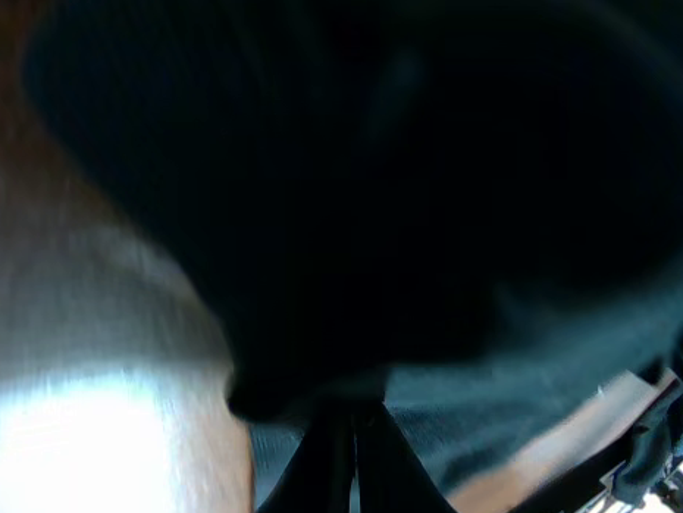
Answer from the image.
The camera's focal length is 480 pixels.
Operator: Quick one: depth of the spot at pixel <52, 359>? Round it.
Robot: 3 inches
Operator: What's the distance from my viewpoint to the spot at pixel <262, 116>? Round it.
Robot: 3 inches
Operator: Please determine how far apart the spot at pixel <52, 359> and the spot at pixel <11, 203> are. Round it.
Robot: 1 inch
